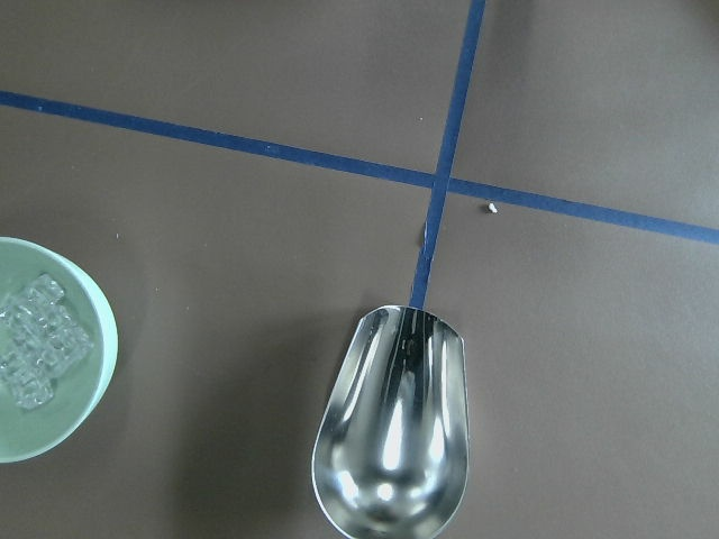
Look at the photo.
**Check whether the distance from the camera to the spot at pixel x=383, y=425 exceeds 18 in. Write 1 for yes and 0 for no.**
0

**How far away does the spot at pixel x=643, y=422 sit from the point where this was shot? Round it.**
14 in

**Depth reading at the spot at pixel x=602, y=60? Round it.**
14 in

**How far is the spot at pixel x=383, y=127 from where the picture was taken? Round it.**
14 in

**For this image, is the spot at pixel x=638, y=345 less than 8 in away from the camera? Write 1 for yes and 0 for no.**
0

